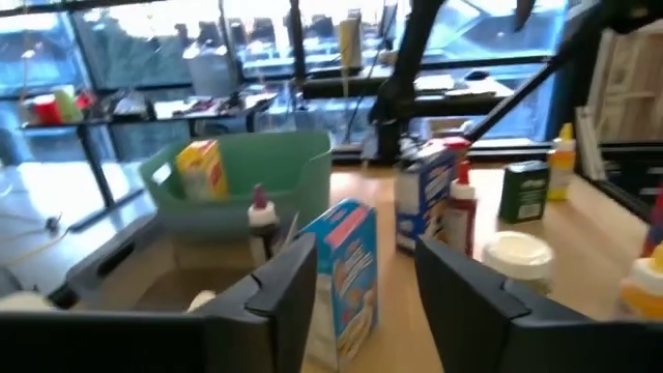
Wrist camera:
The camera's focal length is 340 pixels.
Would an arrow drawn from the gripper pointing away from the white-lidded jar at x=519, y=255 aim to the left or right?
left
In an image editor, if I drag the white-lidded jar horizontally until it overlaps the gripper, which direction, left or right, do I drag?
left
